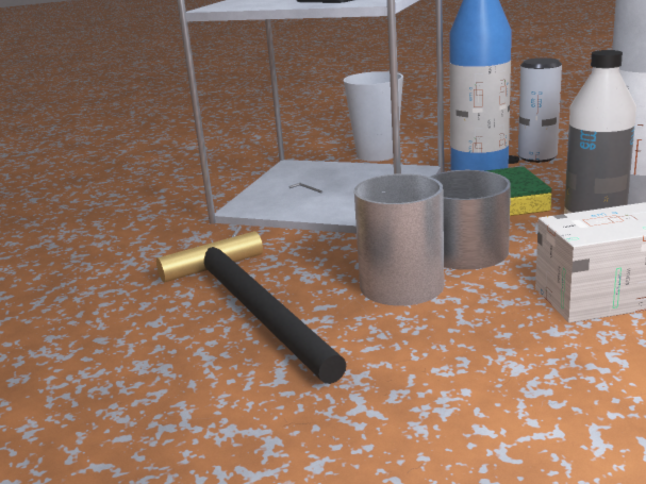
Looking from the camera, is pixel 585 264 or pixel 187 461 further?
pixel 585 264

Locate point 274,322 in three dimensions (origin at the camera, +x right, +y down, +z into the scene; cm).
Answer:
(-4.2, 6.9, 65.3)

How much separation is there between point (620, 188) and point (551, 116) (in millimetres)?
235

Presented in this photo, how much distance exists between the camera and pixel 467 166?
988 mm

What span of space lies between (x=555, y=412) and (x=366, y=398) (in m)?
0.137

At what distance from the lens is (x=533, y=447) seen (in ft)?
1.678

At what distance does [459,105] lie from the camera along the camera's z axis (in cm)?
96.4

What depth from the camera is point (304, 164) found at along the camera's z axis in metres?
1.084

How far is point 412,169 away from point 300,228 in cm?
21.8

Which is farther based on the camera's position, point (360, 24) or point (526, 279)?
point (360, 24)

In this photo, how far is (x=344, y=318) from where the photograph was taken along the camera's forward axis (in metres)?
0.690

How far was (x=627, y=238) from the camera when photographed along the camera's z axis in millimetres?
630

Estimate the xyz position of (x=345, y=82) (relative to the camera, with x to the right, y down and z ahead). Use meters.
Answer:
(0.032, -0.225, 1.073)

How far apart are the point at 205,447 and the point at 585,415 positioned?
270 millimetres

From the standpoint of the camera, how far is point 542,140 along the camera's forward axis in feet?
3.370

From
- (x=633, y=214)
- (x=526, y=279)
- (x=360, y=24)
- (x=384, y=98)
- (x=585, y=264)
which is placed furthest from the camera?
(x=360, y=24)

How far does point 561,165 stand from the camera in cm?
102.6
